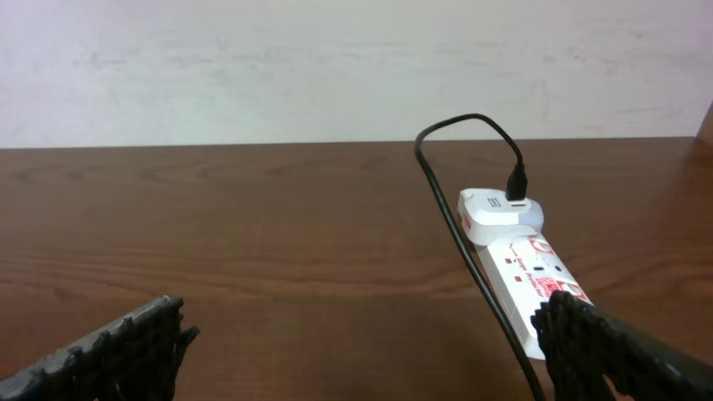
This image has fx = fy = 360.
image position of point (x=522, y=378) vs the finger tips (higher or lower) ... lower
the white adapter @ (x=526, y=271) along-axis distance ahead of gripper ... 19 cm
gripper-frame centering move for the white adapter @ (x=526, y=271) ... right 15 cm and down 11 cm
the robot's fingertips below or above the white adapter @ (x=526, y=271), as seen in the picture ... below
